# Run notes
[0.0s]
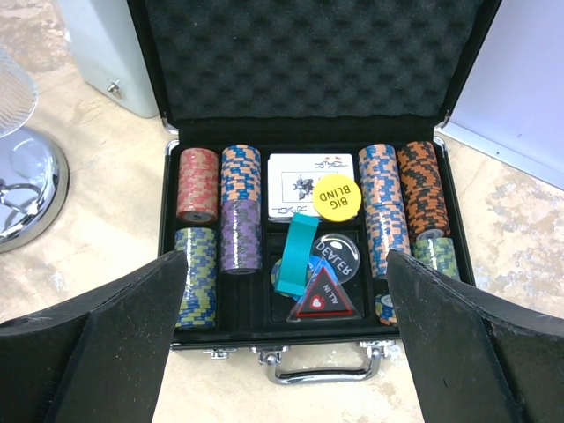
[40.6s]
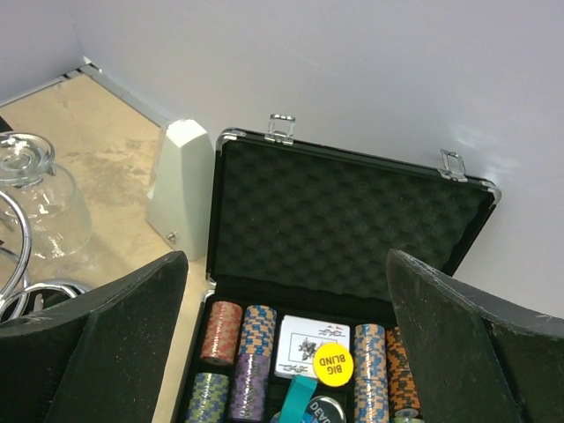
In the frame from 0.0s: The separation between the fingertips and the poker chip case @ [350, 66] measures 25 centimetres.
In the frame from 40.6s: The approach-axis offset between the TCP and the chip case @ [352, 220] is 17 centimetres.
